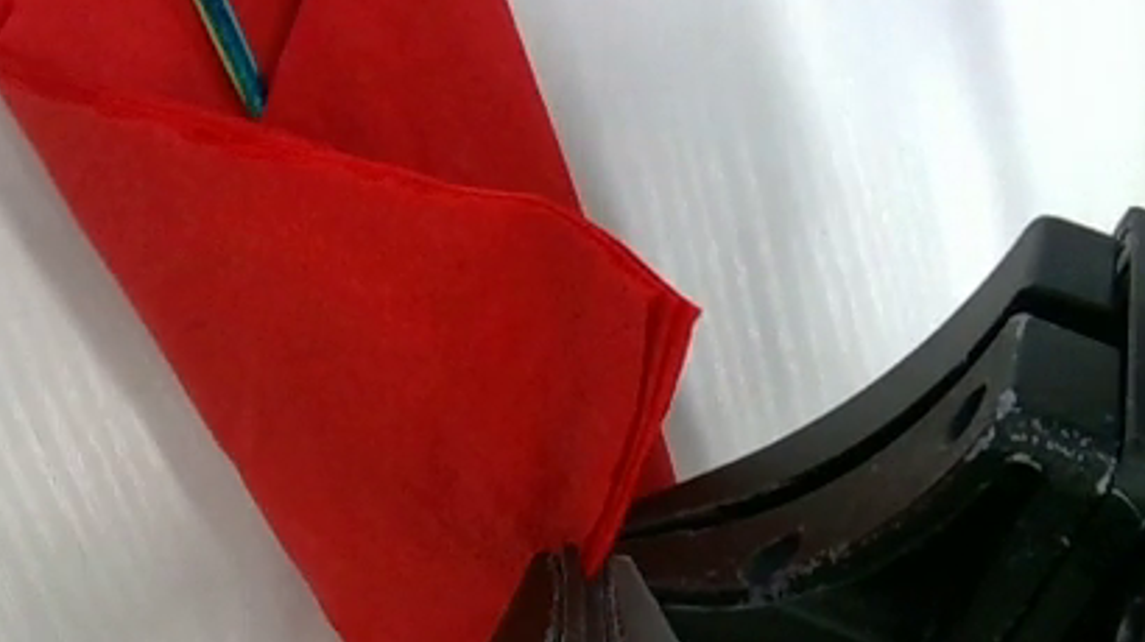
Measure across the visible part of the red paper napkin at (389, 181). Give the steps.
Real size ≈ 7.4 cm
Edges: (149, 327), (536, 92)
Size in the image = √((536 - 149)² + (327 - 92)²) = 453 px
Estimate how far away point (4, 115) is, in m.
0.16
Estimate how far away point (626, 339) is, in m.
0.13
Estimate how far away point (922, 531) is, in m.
0.12
